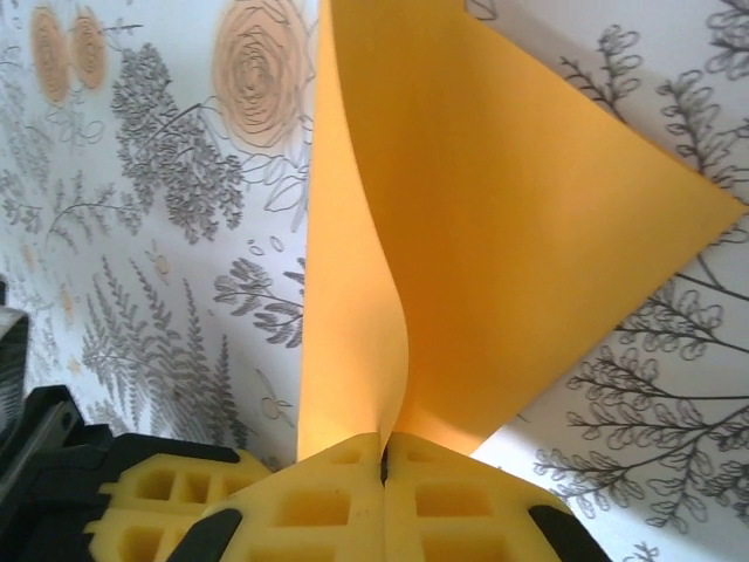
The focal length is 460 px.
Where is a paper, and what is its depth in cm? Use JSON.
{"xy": [495, 186], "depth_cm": 8.6}
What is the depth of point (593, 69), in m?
0.075
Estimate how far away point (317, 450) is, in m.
0.128
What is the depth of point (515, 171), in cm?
8.3
